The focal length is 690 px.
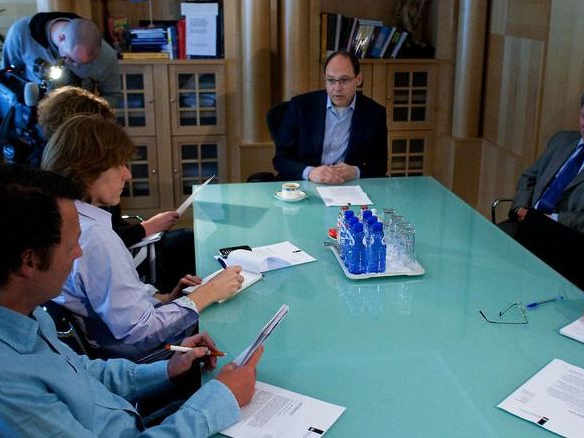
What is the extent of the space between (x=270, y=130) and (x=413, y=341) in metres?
2.26

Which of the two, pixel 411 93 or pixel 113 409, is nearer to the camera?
pixel 113 409

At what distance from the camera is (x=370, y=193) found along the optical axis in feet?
10.3

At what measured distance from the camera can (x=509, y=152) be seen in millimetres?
4429

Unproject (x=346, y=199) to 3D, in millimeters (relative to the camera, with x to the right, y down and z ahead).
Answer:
(237, -85, 3012)

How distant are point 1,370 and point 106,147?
37.8 inches

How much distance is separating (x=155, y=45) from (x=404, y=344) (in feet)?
11.5

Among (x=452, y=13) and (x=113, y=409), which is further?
(x=452, y=13)

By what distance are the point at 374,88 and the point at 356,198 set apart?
1.98 metres

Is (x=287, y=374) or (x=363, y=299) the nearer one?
(x=287, y=374)

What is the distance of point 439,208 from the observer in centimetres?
292

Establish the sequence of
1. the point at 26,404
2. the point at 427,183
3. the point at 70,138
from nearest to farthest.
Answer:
1. the point at 26,404
2. the point at 70,138
3. the point at 427,183

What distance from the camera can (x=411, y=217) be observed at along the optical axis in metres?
2.78

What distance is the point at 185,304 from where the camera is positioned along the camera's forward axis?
1.93 meters

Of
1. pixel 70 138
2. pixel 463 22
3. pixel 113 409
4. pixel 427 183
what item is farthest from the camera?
pixel 463 22

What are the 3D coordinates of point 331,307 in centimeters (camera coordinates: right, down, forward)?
(11, 25, 197)

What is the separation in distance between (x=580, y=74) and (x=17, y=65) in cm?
299

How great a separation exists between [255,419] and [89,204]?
0.81 metres

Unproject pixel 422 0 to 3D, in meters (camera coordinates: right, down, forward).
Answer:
(0.92, -1.53, 4.85)

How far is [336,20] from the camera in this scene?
4679 mm

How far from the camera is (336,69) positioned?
3460 mm

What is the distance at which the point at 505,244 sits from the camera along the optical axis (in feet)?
8.15

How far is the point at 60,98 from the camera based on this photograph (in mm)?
2456
